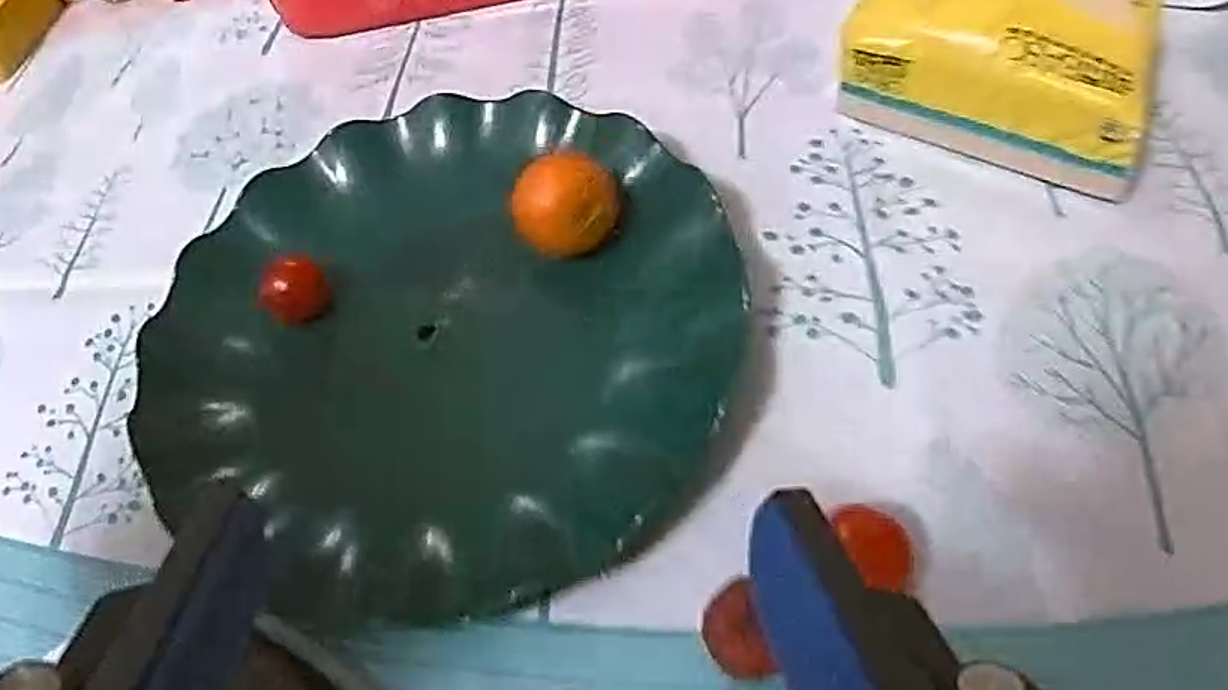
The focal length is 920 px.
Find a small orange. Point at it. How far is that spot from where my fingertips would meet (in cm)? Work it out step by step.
Where the fingertips would meet: at (513, 514), depth ~ 12.9 cm
Small orange: at (564, 201), depth ~ 34.3 cm
Ahead = object depth - fingertip depth = 34.3 - 12.9 = 21.4 cm
Right of the fingertips ~ 2.1 cm
Down from the fingertips ~ -5.9 cm
Total distance = sqrt(ahead**2 + right**2 + down**2) = sqrt(21.4**2 + 2.1**2 + (-5.9)**2) = 22.3 cm
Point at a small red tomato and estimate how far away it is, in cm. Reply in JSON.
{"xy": [297, 290], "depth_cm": 36.3}
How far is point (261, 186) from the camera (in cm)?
40.7
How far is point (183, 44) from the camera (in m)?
0.569
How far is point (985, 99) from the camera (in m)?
0.328
